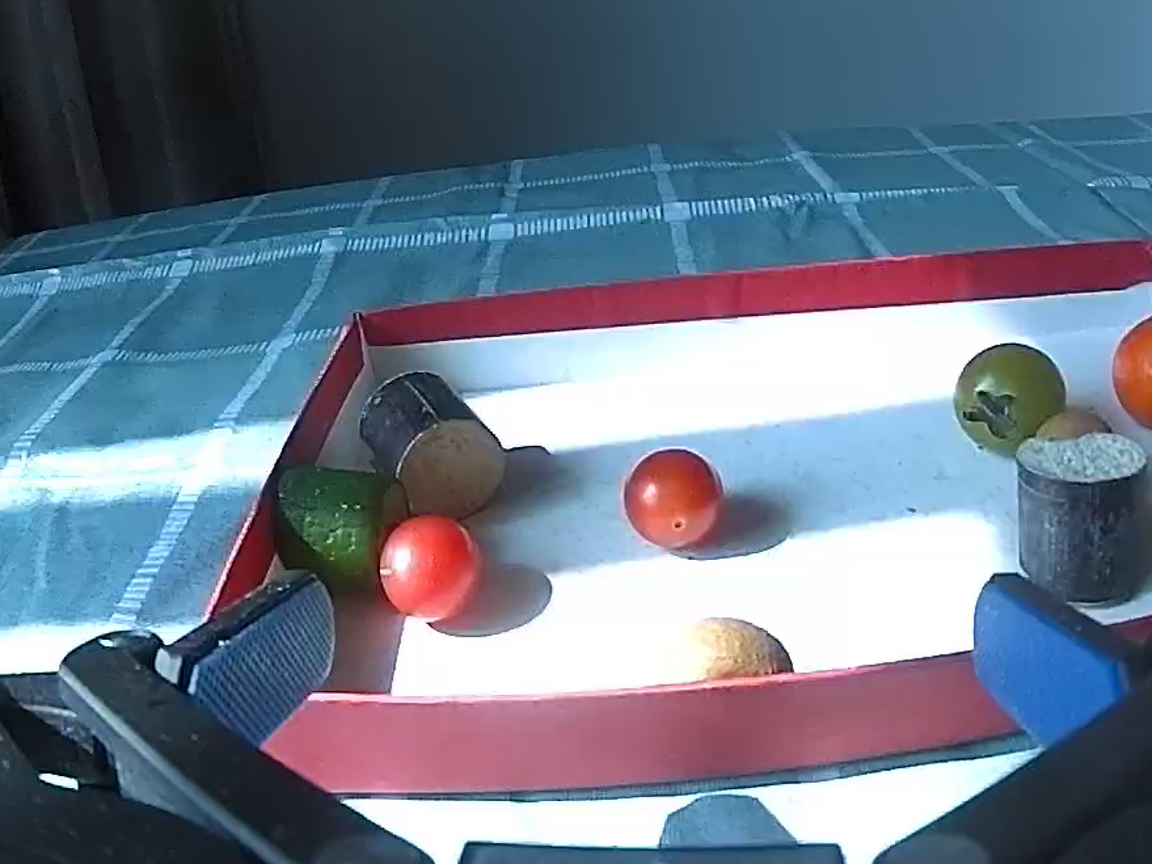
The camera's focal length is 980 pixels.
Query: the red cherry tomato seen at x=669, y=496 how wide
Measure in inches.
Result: about 1.0in
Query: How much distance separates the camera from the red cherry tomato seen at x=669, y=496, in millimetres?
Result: about 252mm
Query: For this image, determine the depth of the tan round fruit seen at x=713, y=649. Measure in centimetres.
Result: about 19.5cm
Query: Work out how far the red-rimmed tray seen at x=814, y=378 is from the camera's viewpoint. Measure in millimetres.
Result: about 338mm
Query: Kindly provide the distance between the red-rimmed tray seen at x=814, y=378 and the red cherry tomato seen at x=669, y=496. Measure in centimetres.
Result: about 10.4cm
